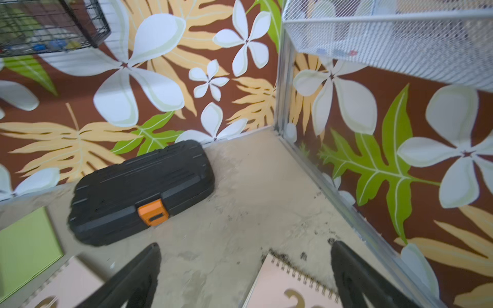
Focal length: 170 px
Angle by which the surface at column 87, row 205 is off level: 2 degrees
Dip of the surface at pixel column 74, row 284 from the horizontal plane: 3 degrees
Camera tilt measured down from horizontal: 41 degrees
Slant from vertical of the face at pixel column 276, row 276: 86 degrees
